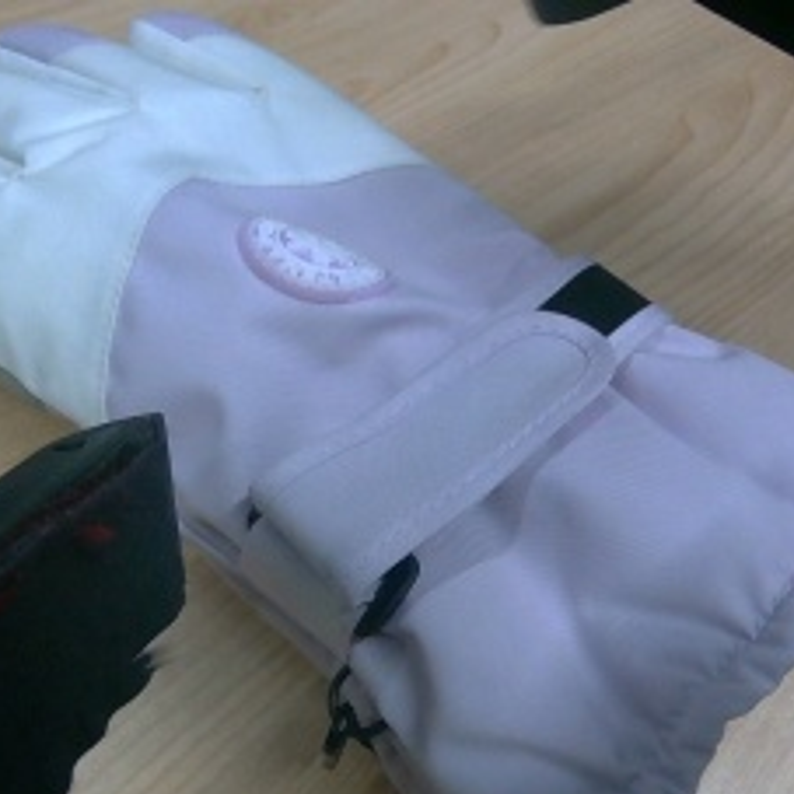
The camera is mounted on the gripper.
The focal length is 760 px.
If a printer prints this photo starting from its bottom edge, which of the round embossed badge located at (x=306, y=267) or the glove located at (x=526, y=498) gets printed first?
The glove
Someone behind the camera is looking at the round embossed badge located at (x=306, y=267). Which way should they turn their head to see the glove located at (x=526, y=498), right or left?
Right
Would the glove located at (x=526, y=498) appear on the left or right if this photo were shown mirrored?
Left
